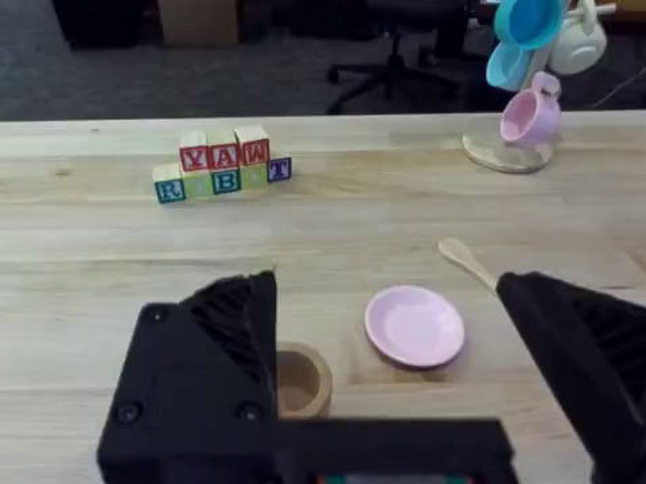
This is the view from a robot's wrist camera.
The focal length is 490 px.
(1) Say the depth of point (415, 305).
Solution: 425 mm
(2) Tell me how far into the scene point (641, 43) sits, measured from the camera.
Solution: 3053 mm
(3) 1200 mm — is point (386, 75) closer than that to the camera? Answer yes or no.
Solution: no
